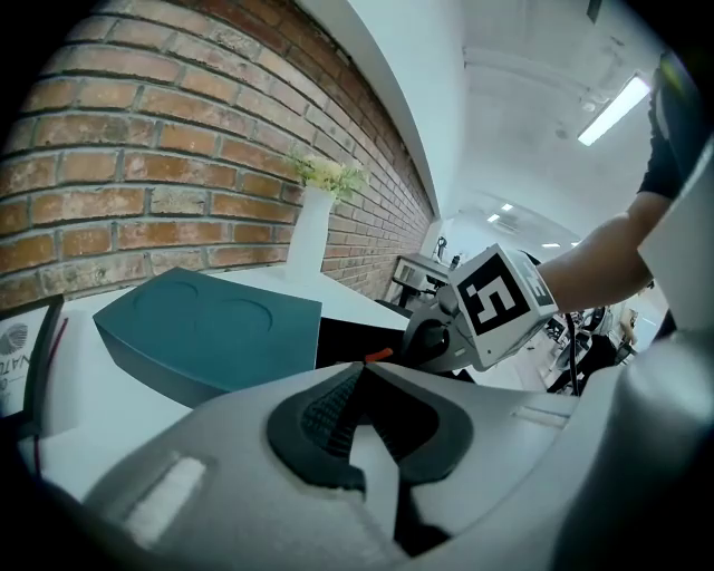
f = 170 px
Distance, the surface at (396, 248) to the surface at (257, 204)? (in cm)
~127.3 cm

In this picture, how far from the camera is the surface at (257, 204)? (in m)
Around 0.355 m.

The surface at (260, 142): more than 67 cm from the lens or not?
No.

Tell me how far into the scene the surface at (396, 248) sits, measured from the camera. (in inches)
I'd say 58.4 in.

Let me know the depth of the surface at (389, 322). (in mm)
That's 385 mm.

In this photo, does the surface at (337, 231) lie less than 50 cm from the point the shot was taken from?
No.

